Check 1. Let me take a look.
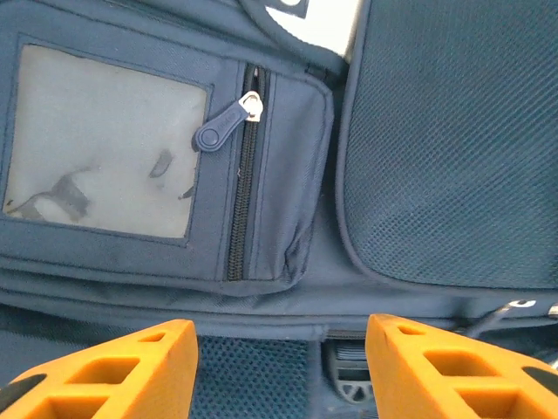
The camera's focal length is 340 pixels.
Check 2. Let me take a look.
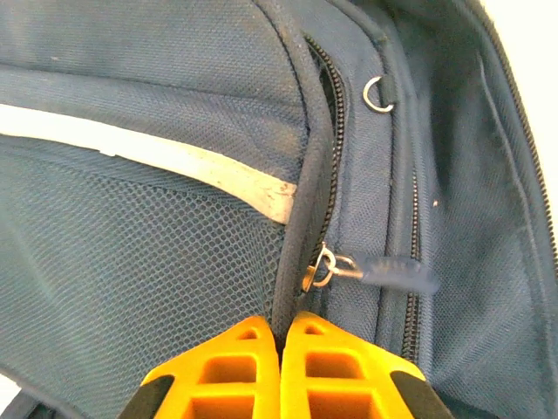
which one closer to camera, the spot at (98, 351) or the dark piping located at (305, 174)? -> the dark piping located at (305, 174)
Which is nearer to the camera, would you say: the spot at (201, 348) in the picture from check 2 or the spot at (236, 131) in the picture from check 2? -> the spot at (201, 348) in the picture from check 2
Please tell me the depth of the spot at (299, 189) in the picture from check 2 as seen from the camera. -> roughly 89 mm
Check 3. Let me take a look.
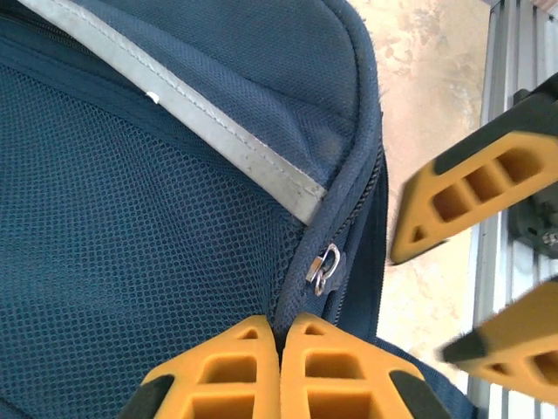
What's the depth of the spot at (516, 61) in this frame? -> roughly 426 mm
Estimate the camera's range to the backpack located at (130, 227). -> roughly 145 mm
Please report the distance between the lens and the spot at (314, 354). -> roughly 72 mm
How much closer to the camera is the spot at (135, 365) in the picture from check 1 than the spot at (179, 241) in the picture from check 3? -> 68 mm
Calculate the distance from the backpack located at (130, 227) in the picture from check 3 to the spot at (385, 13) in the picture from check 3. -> roughly 372 mm
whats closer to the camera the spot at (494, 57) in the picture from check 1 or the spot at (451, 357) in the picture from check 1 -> the spot at (451, 357) in the picture from check 1
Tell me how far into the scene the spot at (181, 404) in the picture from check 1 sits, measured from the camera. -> roughly 82 mm
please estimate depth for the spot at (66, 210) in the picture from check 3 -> roughly 155 mm
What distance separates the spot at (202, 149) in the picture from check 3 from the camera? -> roughly 136 mm
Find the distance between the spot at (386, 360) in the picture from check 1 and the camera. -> roughly 79 mm
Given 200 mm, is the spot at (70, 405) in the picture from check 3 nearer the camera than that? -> yep
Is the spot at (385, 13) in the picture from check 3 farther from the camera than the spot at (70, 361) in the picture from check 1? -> yep
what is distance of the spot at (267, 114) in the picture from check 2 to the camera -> roughly 96 mm
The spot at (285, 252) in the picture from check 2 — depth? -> roughly 89 mm
